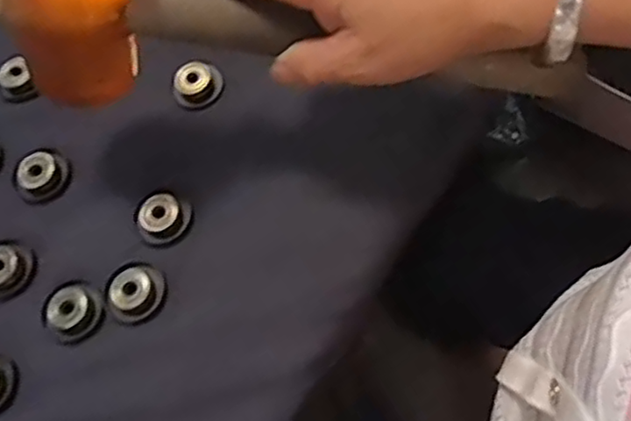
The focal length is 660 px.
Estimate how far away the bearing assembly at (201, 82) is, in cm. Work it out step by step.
Opposite edges: (171, 85), (224, 85)
Actual size ≈ 3.3 cm
Apparent size = 224 − 171 = 53 px
Distance from the camera = focal length × actual size ÷ apparent size = 660 × 3.3 ÷ 53 = 41.1 cm
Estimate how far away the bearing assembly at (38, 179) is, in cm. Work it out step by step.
Opposite edges: (13, 176), (71, 176)
Actual size ≈ 3.5 cm
Apparent size = 71 − 13 = 58 px
Distance from the camera = focal length × actual size ÷ apparent size = 660 × 3.5 ÷ 58 = 39.8 cm
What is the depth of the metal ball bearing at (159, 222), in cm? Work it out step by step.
Opposite edges: (134, 218), (192, 218)
Actual size ≈ 3.3 cm
Apparent size = 192 − 134 = 58 px
Distance from the camera = focal length × actual size ÷ apparent size = 660 × 3.3 ÷ 58 = 37.6 cm
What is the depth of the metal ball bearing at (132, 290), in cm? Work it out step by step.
Opposite edges: (105, 293), (165, 293)
Actual size ≈ 3.3 cm
Apparent size = 165 − 105 = 60 px
Distance from the camera = focal length × actual size ÷ apparent size = 660 × 3.3 ÷ 60 = 36.3 cm
